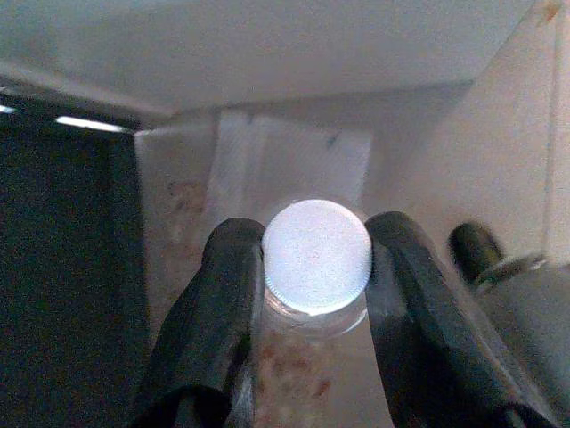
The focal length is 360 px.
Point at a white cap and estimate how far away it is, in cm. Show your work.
Location: (317, 245)
Edge pixels: (317, 200), (317, 314)
Size in pixels = 314 - 200 = 114 px
Real size ≈ 2.9 cm
Distance from the camera = focal length * real size / size in pixels = 360 * 2.9 / 114 = 9.2 cm
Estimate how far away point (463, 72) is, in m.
0.530
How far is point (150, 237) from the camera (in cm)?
82.3
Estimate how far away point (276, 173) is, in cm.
68.7
